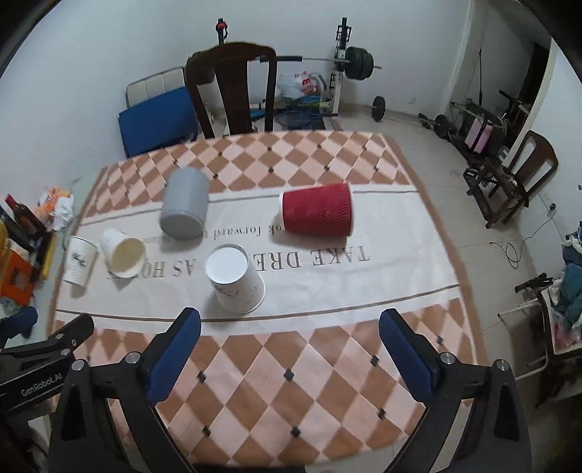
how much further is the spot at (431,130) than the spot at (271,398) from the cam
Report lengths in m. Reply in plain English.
Compared with the spot at (271,398), the spot at (431,130) is farther from the lens by 1.82 m.
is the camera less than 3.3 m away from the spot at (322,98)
Yep.
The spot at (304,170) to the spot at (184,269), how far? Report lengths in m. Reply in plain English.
A straight line from the spot at (304,170) to the spot at (184,269) would be 0.31 m long.
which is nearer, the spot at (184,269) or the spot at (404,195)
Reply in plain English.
Between the spot at (184,269) and the spot at (404,195), the lens is nearest to the spot at (184,269).
